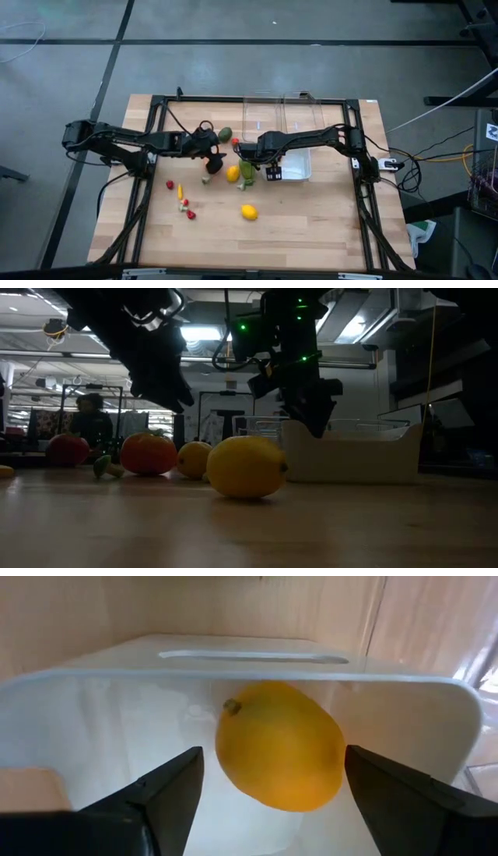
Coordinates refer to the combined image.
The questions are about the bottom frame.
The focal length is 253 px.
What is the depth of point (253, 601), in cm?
12.6
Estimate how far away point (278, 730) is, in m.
0.102
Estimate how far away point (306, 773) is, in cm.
10.4
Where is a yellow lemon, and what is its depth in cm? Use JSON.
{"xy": [281, 756], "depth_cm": 10.2}
